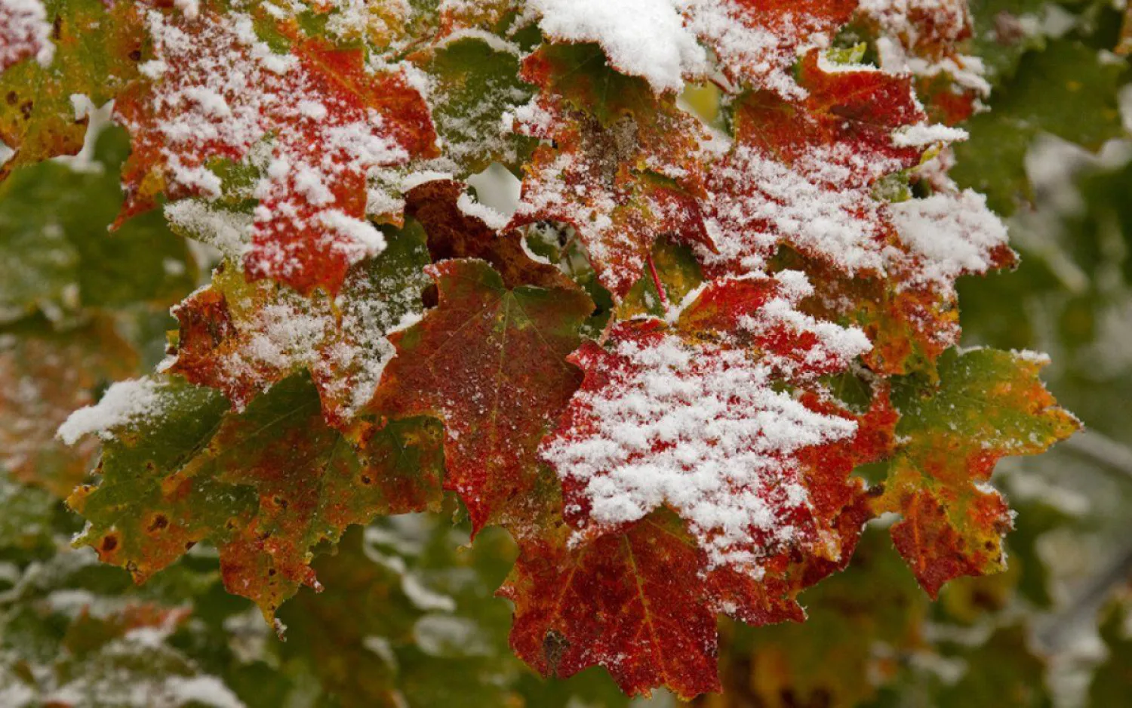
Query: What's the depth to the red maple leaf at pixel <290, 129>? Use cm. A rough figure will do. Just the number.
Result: 29
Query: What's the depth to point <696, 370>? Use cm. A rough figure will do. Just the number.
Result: 29
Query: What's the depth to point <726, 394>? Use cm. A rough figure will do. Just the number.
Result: 29
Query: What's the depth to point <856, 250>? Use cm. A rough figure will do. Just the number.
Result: 31
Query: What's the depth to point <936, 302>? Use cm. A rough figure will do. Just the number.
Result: 33
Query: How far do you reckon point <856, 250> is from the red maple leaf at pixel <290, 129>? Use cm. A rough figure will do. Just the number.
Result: 13
